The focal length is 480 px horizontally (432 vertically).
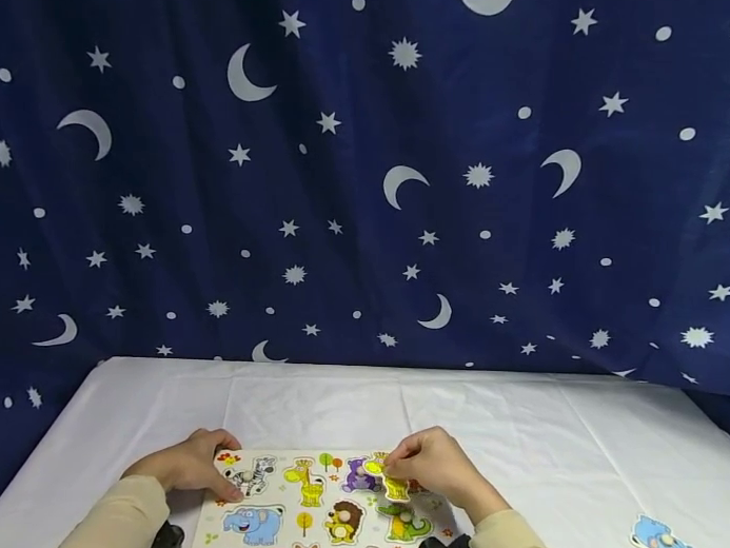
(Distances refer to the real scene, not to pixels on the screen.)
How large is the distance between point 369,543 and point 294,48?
2.033 feet

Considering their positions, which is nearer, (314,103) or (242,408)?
(314,103)

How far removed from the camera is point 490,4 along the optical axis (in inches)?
20.41

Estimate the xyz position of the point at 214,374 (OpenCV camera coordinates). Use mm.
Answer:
(-245, 180, 776)

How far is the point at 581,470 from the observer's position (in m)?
0.657

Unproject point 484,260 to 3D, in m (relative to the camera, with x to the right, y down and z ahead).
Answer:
(0.170, -0.021, 0.696)

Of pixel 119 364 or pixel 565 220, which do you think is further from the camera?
pixel 119 364

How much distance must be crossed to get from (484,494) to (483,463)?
199mm

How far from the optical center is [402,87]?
56.1 centimetres

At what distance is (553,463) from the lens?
66.6 centimetres

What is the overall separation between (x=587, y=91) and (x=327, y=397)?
0.576m

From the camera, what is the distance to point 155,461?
19.17 inches

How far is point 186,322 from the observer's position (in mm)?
764

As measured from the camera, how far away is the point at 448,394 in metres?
0.781

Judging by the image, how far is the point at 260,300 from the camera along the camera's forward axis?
2.454ft

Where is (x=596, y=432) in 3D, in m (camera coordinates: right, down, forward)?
(0.349, 0.266, 0.724)

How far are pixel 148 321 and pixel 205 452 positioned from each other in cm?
29.8

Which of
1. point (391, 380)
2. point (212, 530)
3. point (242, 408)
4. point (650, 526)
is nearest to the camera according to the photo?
point (212, 530)

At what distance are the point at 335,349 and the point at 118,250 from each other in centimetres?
37.1

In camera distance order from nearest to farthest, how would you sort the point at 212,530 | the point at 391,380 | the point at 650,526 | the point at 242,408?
the point at 212,530
the point at 650,526
the point at 242,408
the point at 391,380

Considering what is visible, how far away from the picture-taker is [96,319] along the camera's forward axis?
73.6 cm

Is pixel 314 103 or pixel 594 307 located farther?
pixel 594 307

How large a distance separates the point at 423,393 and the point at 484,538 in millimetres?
349
